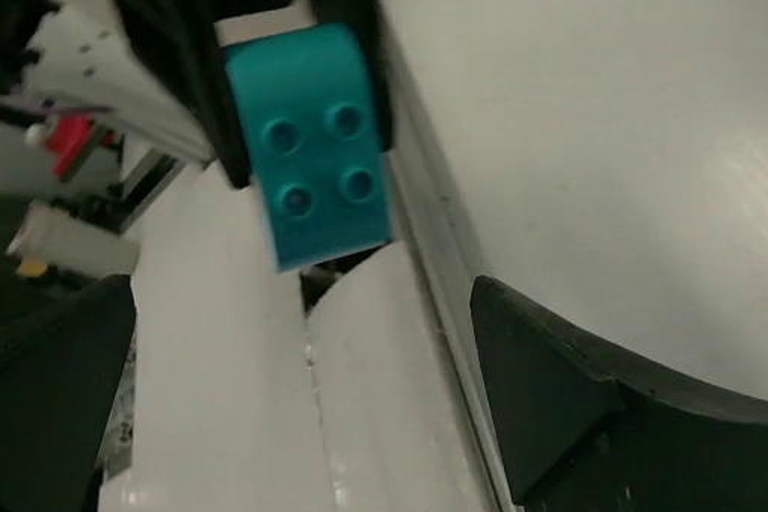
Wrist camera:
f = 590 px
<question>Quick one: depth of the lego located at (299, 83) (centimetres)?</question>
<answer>14.5 cm.</answer>
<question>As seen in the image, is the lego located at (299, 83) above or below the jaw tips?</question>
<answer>Above.</answer>
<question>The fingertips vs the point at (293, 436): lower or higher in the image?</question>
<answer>Higher.</answer>
